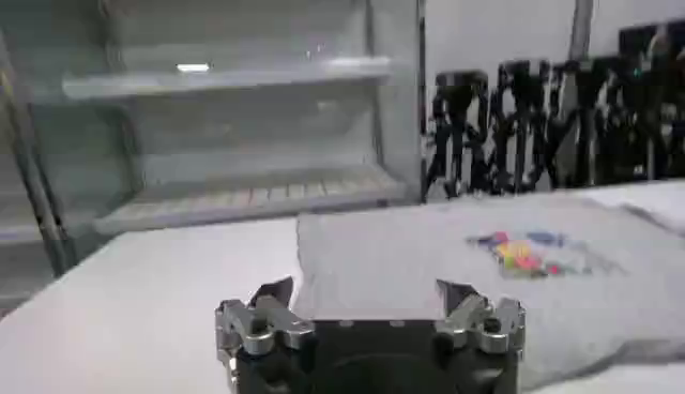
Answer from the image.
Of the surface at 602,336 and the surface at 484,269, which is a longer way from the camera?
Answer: I think the surface at 484,269.
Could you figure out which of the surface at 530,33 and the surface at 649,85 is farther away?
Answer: The surface at 530,33 is further.
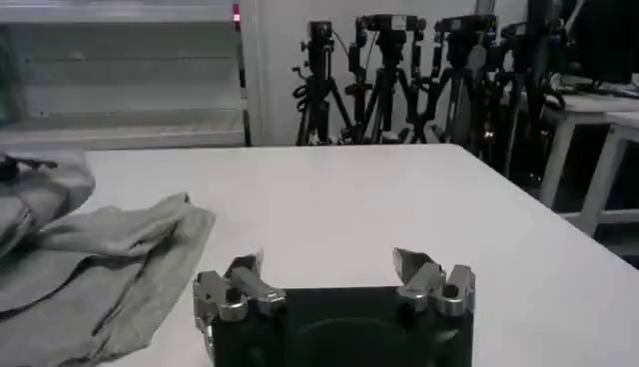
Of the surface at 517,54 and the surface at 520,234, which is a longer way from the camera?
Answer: I think the surface at 517,54.
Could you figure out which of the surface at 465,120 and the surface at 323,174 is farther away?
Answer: The surface at 465,120 is further.
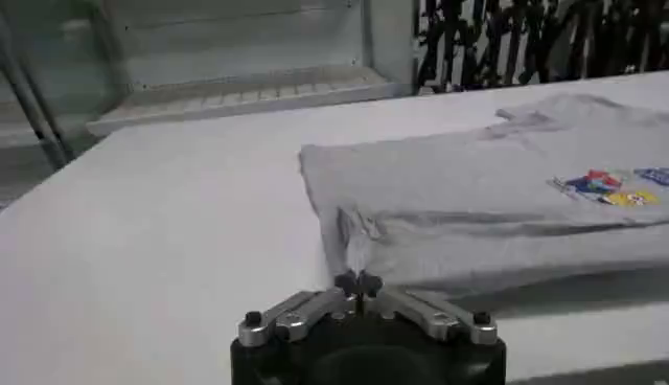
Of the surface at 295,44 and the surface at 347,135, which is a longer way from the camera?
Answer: I think the surface at 295,44.
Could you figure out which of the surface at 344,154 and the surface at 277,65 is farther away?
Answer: The surface at 277,65 is further.
